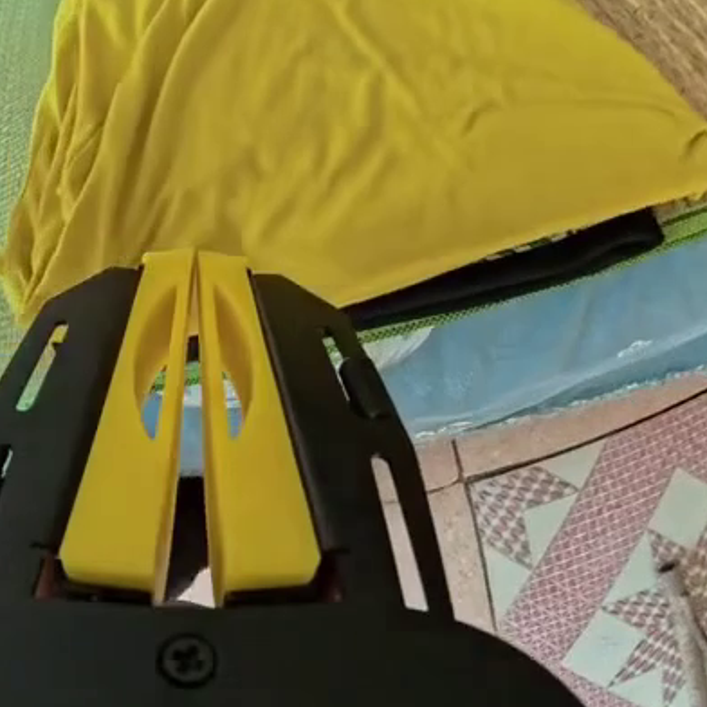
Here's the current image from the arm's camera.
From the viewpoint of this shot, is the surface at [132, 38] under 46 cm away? Yes
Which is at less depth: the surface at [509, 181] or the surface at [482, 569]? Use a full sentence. Comparing how far the surface at [509, 181] and the surface at [482, 569] are from the camera, the nearer is the surface at [509, 181].
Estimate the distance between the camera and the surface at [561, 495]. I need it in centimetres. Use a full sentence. The surface at [561, 495] sits 90.0 cm from the camera.
